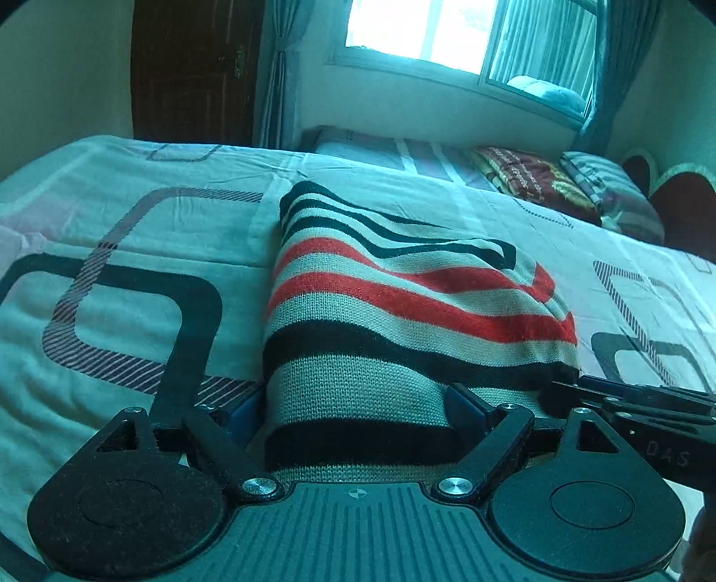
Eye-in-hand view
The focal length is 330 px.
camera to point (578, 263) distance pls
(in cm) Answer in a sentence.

Point (578, 263) is at a depth of 32.8 cm.

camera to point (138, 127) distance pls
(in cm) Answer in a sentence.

Point (138, 127) is at a depth of 147.0 cm.

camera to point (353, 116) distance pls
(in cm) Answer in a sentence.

Point (353, 116) is at a depth of 153.6 cm.

